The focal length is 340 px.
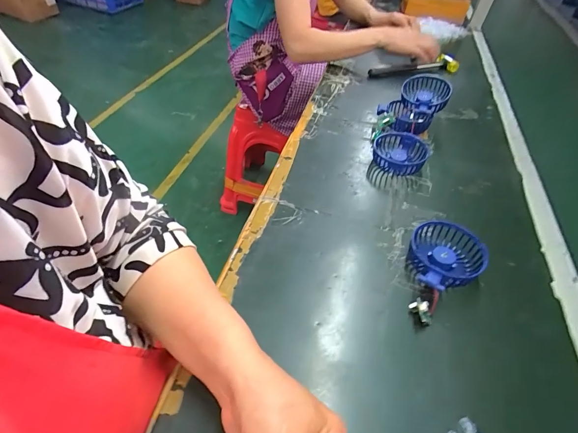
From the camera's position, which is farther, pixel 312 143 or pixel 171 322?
pixel 312 143

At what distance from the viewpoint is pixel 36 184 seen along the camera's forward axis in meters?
0.21

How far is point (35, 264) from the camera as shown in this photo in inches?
7.65

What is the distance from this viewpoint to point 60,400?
0.689 feet

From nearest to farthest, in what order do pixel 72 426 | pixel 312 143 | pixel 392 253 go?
pixel 72 426 → pixel 392 253 → pixel 312 143

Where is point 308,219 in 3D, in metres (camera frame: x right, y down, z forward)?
(0.028, 0.005, 0.492)

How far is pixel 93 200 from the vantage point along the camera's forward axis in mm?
249

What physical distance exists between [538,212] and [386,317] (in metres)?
0.32

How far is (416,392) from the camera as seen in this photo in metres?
0.33

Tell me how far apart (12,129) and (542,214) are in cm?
62.7

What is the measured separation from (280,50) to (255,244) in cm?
68.0

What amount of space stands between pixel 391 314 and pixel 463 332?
7.7 centimetres

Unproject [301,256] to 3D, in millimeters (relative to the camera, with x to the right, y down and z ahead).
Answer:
(16, 51, 445)

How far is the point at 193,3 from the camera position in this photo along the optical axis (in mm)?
2475

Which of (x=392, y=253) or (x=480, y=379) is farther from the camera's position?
(x=392, y=253)

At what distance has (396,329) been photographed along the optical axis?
378mm

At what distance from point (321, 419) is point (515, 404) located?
209mm

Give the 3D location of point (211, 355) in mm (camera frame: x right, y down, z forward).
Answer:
(-62, 112, 276)

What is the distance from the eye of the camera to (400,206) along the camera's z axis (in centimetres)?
51.8

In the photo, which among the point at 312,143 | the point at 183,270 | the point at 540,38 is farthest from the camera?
the point at 540,38

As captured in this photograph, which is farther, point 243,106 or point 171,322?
point 243,106

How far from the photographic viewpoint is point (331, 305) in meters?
0.40

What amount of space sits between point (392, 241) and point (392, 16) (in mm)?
790
